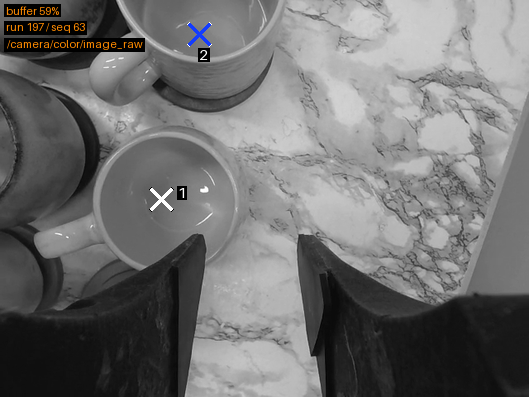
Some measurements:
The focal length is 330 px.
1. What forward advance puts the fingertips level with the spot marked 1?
0.083 m.
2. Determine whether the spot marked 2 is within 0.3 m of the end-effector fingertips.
Yep.
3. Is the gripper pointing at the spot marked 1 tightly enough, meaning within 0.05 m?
Nope.
